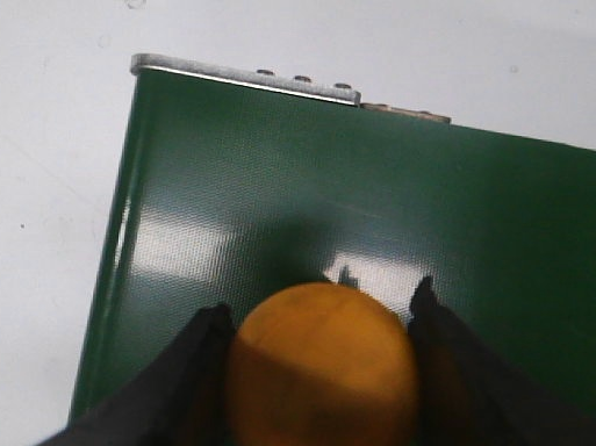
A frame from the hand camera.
Out of the spot at pixel (452,278) and the spot at pixel (159,369), which one is the farther away?
=> the spot at pixel (452,278)
How far do you reckon the spot at pixel (452,278) is from the spot at pixel (163,280)?
=> 3.9 in
What's the distance from my viewpoint to the spot at pixel (163,280)?
=> 7.7 in
What depth does the camera see the spot at pixel (486,48) at?
=> 10.7 in
Compute the depth of the spot at pixel (451,411) in camera coordinates.
=> 3.8 in
How far into the scene is the spot at pixel (446,274), counting from the camera?
=> 7.7 in
does the camera sit more than 8 in from the spot at pixel (558,410)
Reply YES or NO.
=> NO
How far off is the spot at pixel (159,369) from the spot at pixel (486,48)?
=> 9.3 in
